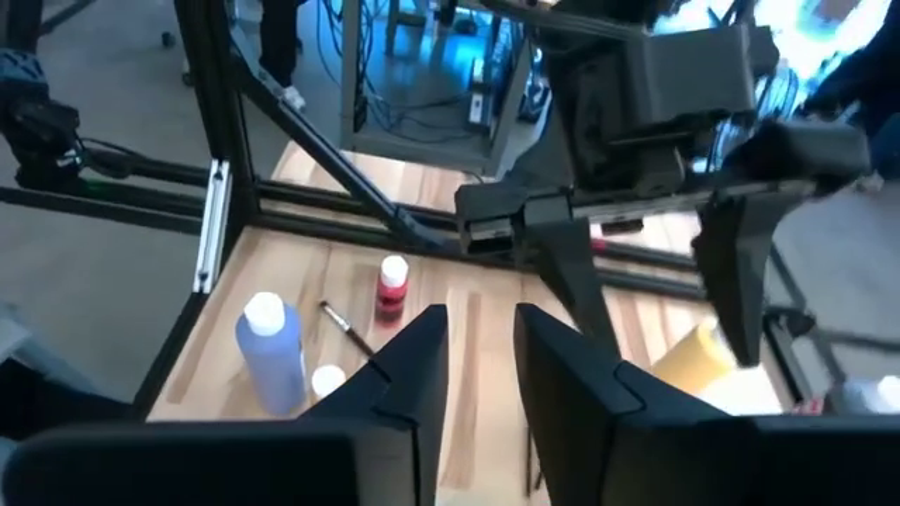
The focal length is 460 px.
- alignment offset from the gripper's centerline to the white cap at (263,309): 15.0cm left / 10.9cm down
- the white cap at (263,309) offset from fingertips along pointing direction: 21.2cm
